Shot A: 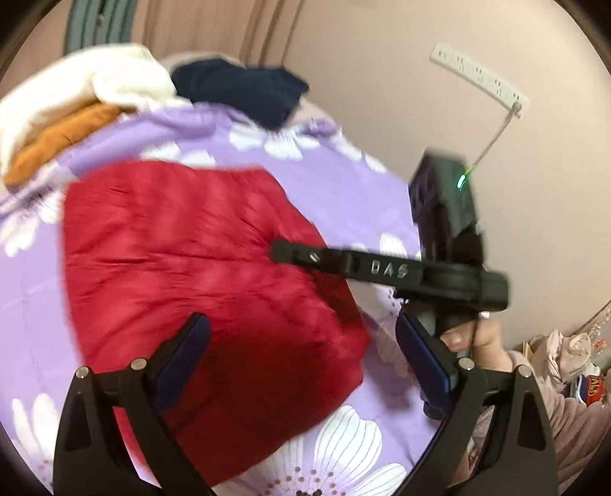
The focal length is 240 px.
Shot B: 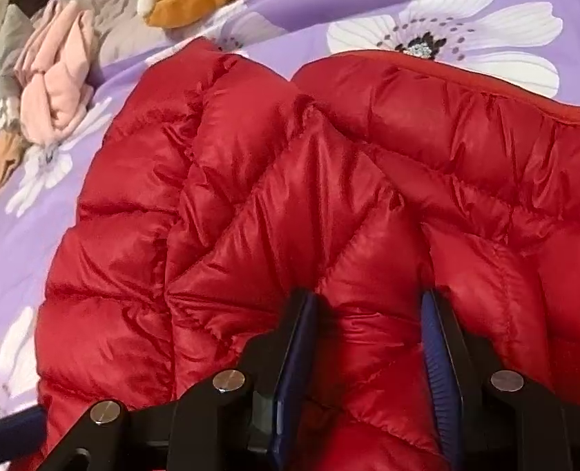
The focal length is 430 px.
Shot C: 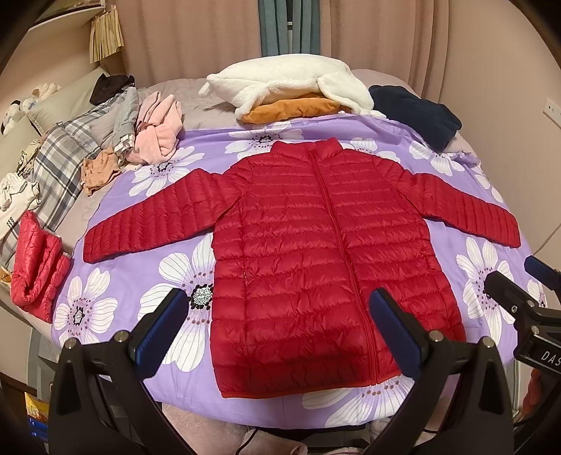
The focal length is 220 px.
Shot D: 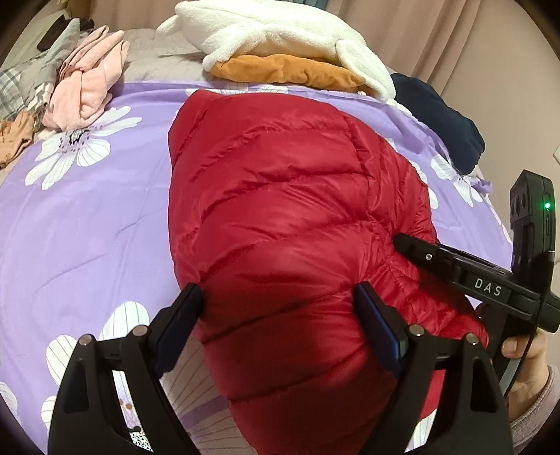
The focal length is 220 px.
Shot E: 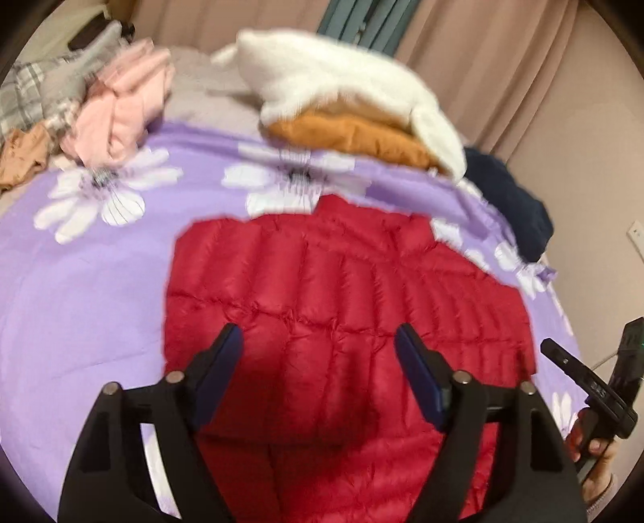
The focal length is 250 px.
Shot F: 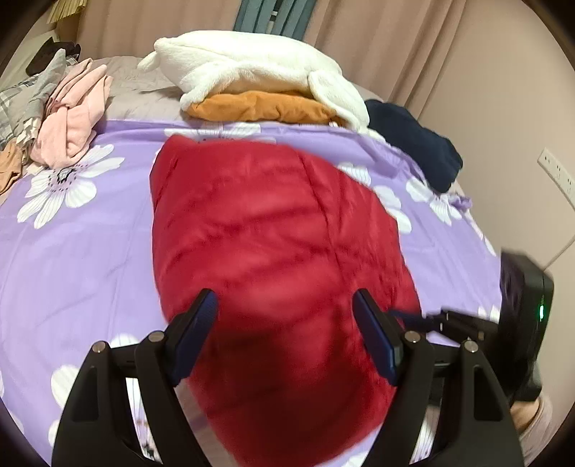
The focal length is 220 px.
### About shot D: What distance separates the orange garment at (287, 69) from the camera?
From where the picture was taken, the orange garment at (287, 69) is about 0.330 m away.

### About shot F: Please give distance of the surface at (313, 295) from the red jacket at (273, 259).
Going straight from the surface at (313, 295) to the red jacket at (273, 259) covers 0.031 m.

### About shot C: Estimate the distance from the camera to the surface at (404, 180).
The distance from the camera to the surface at (404, 180) is 0.450 m.

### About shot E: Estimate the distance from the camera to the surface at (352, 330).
The distance from the camera to the surface at (352, 330) is 0.183 m.

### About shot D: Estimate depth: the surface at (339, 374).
The surface at (339, 374) is at a depth of 0.077 m.

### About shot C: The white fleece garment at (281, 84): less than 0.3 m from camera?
No.

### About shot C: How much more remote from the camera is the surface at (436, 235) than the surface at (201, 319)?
The surface at (436, 235) is more remote from the camera than the surface at (201, 319) by 0.068 m.

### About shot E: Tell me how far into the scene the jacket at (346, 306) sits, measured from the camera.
The range from the camera to the jacket at (346, 306) is 0.193 m.

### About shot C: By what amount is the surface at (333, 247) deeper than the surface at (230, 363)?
The depth of the surface at (333, 247) minus the depth of the surface at (230, 363) comes out to 0.096 m.

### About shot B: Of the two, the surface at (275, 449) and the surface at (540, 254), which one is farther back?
As for the surface at (275, 449) and the surface at (540, 254), the farther away is the surface at (540, 254).

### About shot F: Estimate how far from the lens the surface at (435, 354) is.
The surface at (435, 354) lies at roughly 0.063 m from the camera.

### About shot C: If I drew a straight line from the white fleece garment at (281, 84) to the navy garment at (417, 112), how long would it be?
The actual distance between the white fleece garment at (281, 84) and the navy garment at (417, 112) is close to 0.453 m.

